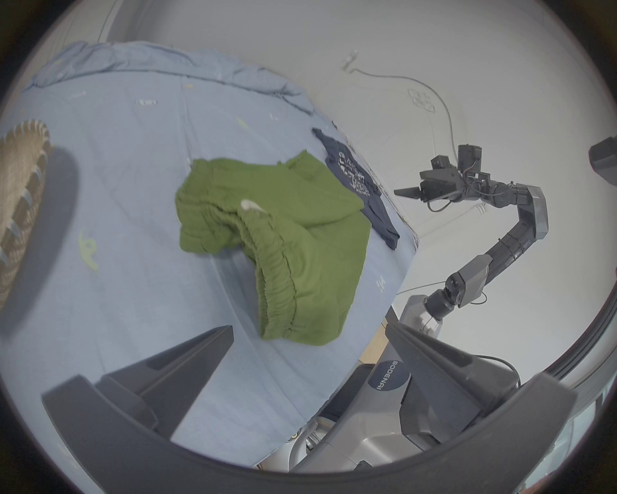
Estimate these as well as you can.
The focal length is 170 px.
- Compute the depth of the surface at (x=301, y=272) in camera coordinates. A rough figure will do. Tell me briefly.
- Approximately 16 centimetres.
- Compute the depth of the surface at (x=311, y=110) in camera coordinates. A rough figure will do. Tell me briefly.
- Approximately 79 centimetres.
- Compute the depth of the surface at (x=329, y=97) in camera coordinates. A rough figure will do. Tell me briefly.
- Approximately 101 centimetres.
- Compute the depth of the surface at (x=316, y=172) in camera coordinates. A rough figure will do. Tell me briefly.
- Approximately 43 centimetres.
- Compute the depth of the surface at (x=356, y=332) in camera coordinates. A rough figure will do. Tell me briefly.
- Approximately 27 centimetres.
